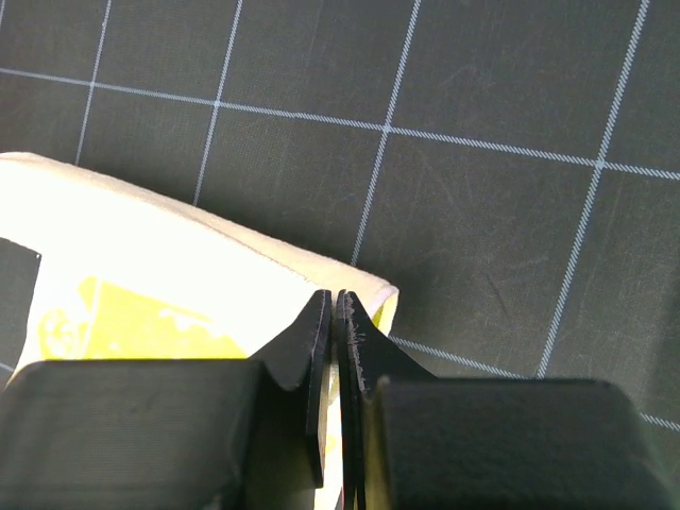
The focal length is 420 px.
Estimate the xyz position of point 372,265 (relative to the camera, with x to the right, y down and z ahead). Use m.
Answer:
(0.017, 0.006, 0.224)

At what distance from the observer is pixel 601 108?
0.192 meters

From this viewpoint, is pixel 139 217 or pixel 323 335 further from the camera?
pixel 139 217

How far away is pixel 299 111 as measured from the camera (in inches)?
9.39

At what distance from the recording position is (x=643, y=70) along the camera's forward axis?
18.8cm

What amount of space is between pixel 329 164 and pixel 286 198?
0.105ft

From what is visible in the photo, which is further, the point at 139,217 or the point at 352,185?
the point at 352,185

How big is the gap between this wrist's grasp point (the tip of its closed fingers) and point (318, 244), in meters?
0.088

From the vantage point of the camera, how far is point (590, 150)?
0.194 metres

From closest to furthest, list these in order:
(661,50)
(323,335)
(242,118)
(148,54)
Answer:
(323,335), (661,50), (242,118), (148,54)

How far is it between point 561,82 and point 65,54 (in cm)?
32.3

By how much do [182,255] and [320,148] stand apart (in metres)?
0.098

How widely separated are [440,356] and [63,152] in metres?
0.290

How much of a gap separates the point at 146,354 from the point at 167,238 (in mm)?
108

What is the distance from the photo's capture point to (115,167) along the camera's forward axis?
27.9 centimetres

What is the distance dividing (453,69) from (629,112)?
0.084 metres

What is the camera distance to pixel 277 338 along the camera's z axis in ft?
0.323

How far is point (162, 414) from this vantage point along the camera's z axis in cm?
3.2

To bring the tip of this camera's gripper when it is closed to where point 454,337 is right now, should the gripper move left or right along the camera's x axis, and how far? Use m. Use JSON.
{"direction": "right", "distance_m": 0.060}

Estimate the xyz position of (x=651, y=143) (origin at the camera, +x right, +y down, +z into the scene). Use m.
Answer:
(0.140, -0.050, 0.186)

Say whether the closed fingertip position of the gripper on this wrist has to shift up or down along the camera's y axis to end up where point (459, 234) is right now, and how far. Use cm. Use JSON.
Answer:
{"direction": "up", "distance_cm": 2.8}

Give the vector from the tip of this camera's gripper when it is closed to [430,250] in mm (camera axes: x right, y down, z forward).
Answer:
(49, -20, 66)

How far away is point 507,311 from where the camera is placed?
0.204 metres

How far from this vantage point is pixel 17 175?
0.723 ft

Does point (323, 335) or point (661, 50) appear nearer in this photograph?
point (323, 335)

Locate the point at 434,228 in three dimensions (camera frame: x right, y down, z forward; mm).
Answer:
(48, -13, 215)

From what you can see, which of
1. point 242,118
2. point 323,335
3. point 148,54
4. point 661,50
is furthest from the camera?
point 148,54
